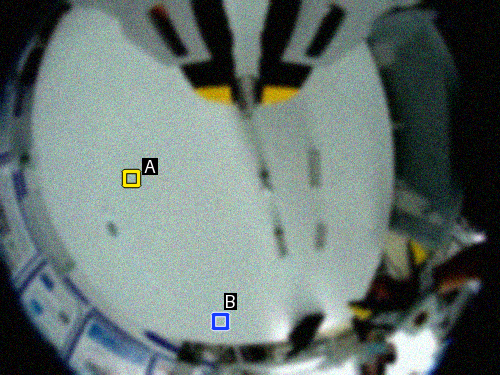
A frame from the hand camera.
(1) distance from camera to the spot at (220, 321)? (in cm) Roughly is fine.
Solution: 36 cm.
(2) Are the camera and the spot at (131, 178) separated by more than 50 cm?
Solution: Nope.
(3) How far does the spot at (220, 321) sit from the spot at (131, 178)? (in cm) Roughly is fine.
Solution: 46 cm.
